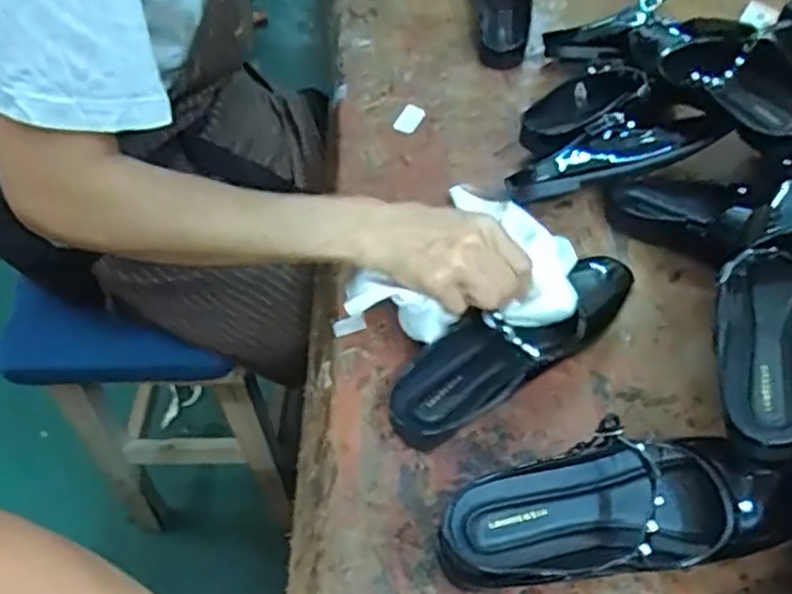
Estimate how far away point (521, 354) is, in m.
0.526
